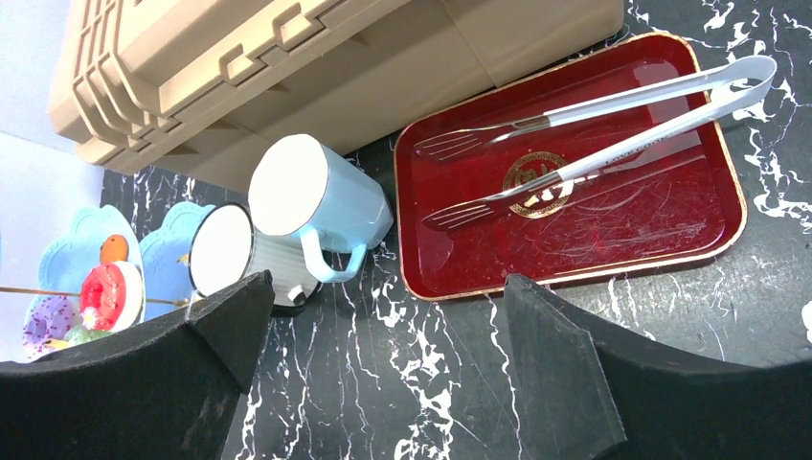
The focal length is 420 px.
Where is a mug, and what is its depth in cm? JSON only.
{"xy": [317, 201], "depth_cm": 29.7}
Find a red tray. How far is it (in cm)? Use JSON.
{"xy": [655, 215], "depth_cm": 28.3}
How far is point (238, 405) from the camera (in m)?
0.443
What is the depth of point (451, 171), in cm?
37.2
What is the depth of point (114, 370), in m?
0.070
